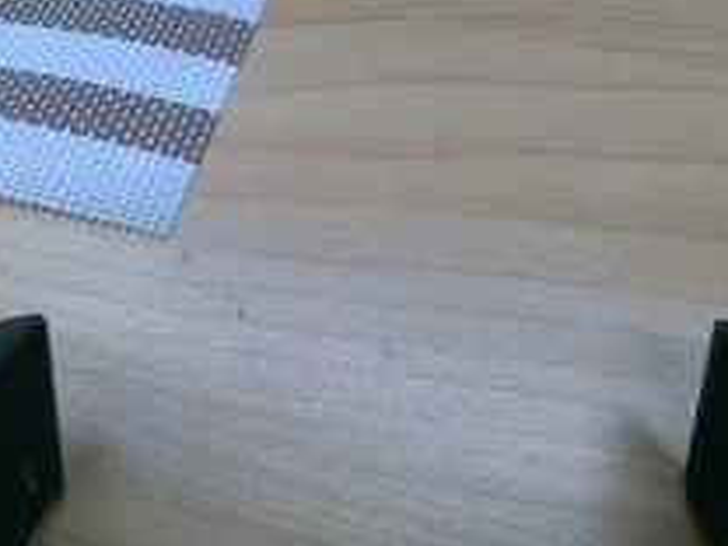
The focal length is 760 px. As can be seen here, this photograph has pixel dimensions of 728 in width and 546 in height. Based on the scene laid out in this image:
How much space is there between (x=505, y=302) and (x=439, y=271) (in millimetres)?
11

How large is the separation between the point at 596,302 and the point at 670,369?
0.045 feet

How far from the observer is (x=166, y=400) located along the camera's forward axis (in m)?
0.103

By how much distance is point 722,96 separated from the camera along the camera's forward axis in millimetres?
139

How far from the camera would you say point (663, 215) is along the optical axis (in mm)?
125

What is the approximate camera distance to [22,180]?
0.120 metres

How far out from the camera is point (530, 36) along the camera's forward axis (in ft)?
0.471

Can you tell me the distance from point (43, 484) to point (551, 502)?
0.212 feet

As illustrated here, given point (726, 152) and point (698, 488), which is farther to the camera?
point (726, 152)

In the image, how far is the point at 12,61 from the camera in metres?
0.133

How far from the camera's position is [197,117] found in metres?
0.129

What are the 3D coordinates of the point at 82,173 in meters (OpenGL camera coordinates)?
(-0.046, 0.016, -0.121)

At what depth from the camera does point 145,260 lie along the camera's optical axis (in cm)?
11.4

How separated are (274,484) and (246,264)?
3.4cm

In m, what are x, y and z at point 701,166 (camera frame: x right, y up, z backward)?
(0.055, 0.017, -0.130)

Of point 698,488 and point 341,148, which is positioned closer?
point 698,488

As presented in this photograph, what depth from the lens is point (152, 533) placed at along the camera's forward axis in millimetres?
94

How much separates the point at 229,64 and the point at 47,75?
32mm

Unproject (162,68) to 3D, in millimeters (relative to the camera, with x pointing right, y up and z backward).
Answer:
(-36, 36, -134)

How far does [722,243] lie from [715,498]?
4.5cm
